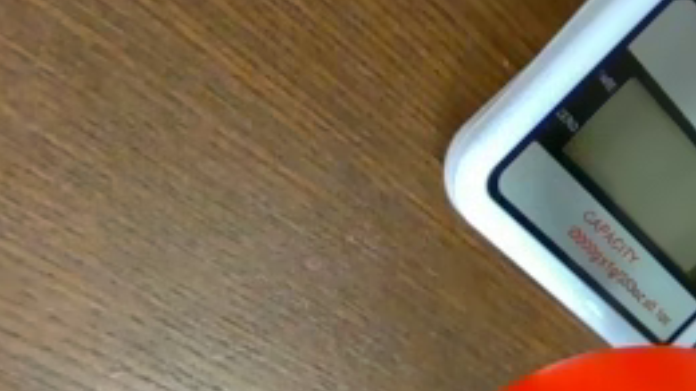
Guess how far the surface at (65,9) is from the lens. 15.6 centimeters
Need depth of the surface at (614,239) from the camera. 18.3 centimeters
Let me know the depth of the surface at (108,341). 17.6 centimeters
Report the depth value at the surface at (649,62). 16.8 centimeters
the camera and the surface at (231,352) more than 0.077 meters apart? Yes
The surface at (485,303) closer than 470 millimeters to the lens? Yes
